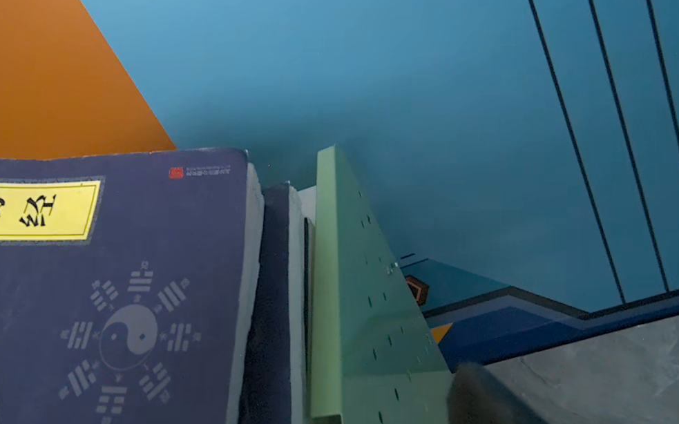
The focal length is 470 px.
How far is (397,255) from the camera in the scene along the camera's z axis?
0.530 meters

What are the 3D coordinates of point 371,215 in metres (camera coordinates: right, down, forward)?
(0.019, 0.000, 0.358)

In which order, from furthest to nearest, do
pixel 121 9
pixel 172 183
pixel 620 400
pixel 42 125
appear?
pixel 620 400
pixel 42 125
pixel 121 9
pixel 172 183

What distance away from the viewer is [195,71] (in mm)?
390

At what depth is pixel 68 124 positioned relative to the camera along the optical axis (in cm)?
40.5

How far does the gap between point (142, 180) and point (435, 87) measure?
0.286 meters

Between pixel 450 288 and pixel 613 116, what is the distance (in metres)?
0.217

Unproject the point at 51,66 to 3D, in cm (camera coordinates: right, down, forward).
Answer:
(-26.6, -12.3, 37.0)

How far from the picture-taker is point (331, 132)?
43.9cm

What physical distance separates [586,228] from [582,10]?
0.672 feet

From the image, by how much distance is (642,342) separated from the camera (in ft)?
1.855

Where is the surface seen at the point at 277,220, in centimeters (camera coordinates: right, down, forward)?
(-3.4, 0.4, 24.6)

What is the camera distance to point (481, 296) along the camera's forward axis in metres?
0.568

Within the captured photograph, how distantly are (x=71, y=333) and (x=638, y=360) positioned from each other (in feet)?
1.748

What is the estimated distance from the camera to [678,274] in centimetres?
56.3

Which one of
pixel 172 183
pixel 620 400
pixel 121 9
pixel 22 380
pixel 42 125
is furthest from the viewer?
pixel 620 400

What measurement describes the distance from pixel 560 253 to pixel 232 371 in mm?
430

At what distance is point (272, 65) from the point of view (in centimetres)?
39.5

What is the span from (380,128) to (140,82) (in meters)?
0.225

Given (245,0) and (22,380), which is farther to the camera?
(245,0)

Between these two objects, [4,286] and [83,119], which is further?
[83,119]

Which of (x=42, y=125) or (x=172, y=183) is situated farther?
(x=42, y=125)

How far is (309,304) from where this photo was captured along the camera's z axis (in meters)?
0.233
